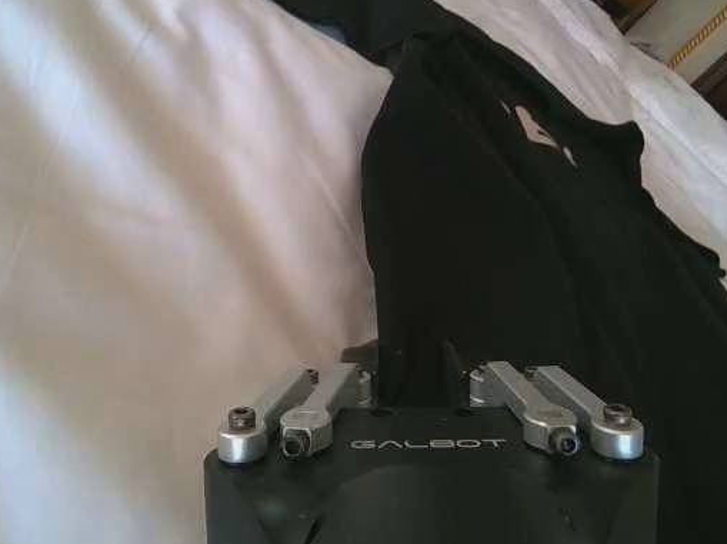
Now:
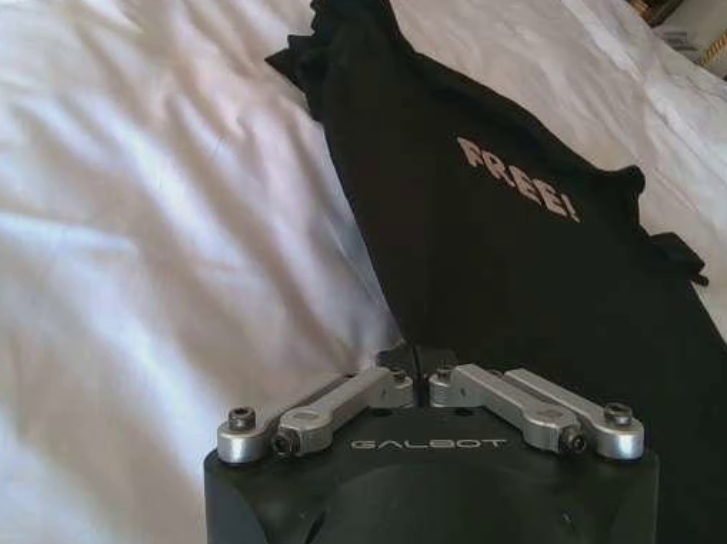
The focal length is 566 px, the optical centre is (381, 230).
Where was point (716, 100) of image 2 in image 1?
[695, 101]
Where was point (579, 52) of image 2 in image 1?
[563, 39]
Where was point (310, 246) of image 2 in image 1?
[285, 193]
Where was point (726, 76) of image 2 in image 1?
[692, 85]
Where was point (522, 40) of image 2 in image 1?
[508, 18]
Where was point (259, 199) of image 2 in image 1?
[205, 120]
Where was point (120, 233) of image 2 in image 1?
out of view
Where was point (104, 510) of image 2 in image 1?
out of view
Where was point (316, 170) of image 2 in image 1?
[291, 94]
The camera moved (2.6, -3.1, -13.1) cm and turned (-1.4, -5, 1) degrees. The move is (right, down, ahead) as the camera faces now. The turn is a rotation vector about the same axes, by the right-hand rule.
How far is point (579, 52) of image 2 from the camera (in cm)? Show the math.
In image 1: (563, 39)
Lens distortion: small
With the camera's turn undone = (563, 39) rotated by (1.4, 5, -1) degrees = (617, 13)
Disparity in y = 13 − 52 = -39 px
Pixels from centre = 13 − 230 = -217 px
Depth = (focal length × move down − pixels from centre × move ahead) ÷ disparity = (566 × (-3.1) − (-217) × (-13.1)) ÷ (-39) = (-1754.6 − 2842.7) ÷ (-39) = -4597.3 ÷ (-39) = 117.9 cm
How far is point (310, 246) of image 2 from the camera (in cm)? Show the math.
In image 1: (285, 193)
Lens distortion: small
With the camera's turn undone = (285, 193) rotated by (1.4, 5, -1) degrees = (334, 181)
Disparity in y = 181 − 246 = -65 px
Pixels from centre = 181 − 230 = -49 px
Depth = (focal length × move down − pixels from centre × move ahead) ÷ disparity = (566 × (-3.1) − (-49) × (-13.1)) ÷ (-65) = (-1754.6 − 641.9) ÷ (-65) = -2396.5 ÷ (-65) = 36.9 cm
